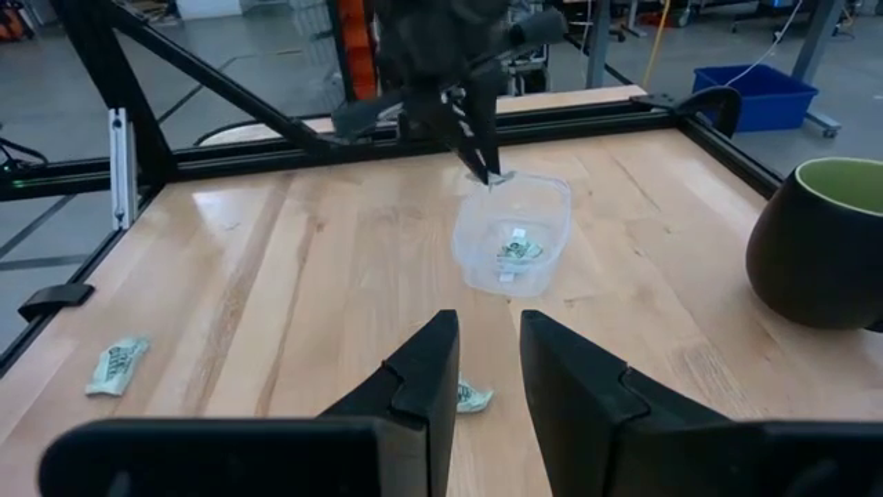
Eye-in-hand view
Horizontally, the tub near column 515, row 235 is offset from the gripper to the right.
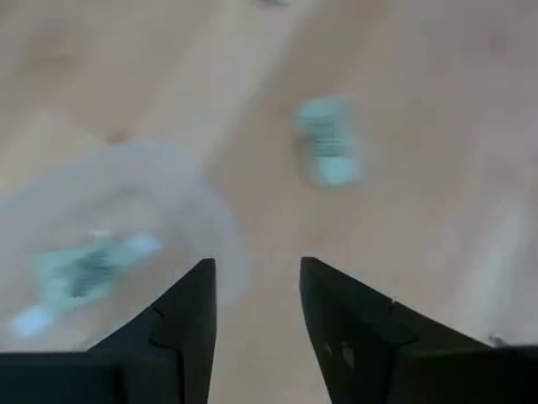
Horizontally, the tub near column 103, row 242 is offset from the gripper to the left.
